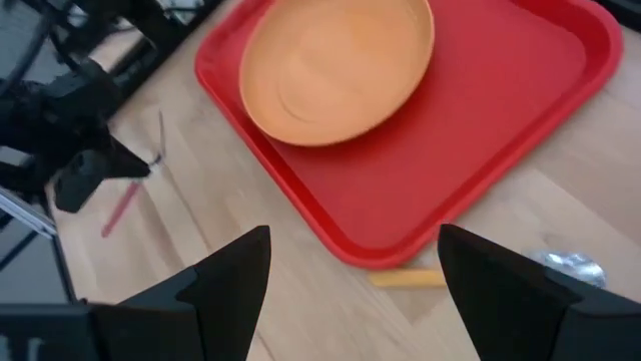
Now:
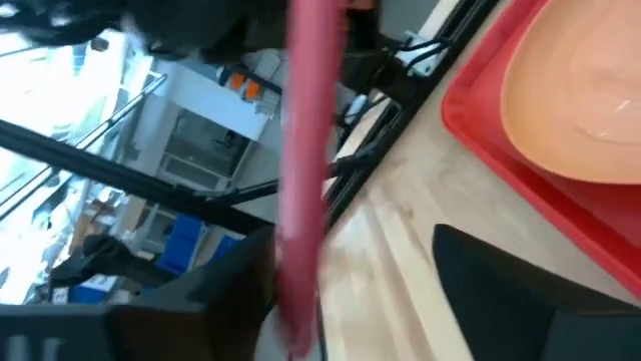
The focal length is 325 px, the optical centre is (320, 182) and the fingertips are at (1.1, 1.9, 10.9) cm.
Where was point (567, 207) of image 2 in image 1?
[277, 161]
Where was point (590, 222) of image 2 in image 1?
[290, 176]
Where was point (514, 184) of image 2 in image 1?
[243, 136]
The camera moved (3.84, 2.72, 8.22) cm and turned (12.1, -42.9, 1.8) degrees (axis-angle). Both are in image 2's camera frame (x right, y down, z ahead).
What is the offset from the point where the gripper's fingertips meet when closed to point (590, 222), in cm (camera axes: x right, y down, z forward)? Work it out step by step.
Match in image 1: (290, 176)
Lens distortion: too large to triangulate
Depth ≈ 23.8 cm
Right of the camera ≈ 20.1 cm
Down from the camera ≈ 2.9 cm
From the fingertips = (right, down, depth) - fingertips = (20.1, 2.9, 23.8) - (1.1, 1.9, 10.9) = (19.0, 1.0, 12.9) cm
Between the fingers? no
